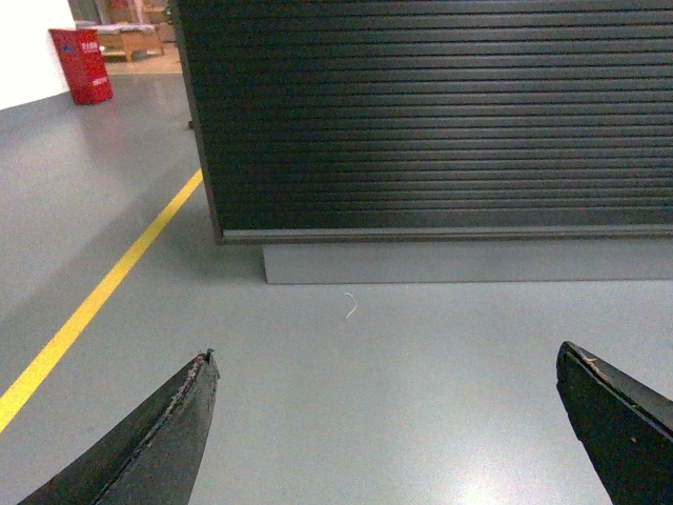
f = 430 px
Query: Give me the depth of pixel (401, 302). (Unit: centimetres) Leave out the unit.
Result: 107.0
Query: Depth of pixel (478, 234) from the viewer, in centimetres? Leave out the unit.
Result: 98.5
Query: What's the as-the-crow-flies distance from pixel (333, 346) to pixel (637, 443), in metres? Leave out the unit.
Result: 0.880
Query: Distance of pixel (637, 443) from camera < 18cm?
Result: yep
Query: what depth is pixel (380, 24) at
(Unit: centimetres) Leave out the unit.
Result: 77.1
